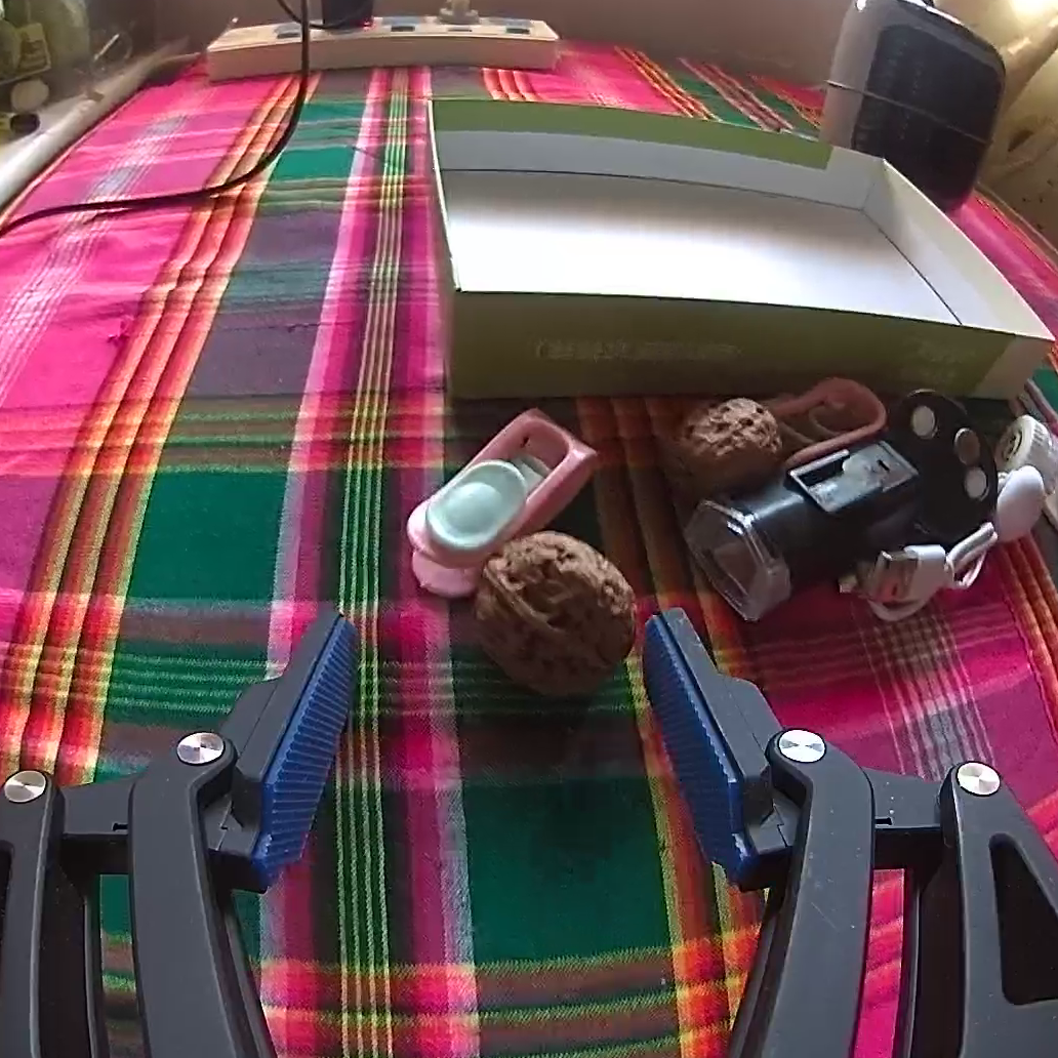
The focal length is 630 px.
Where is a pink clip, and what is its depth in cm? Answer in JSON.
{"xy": [534, 465], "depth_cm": 13.6}
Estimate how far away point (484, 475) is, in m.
0.13
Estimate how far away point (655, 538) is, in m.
0.15
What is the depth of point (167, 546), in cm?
13.4
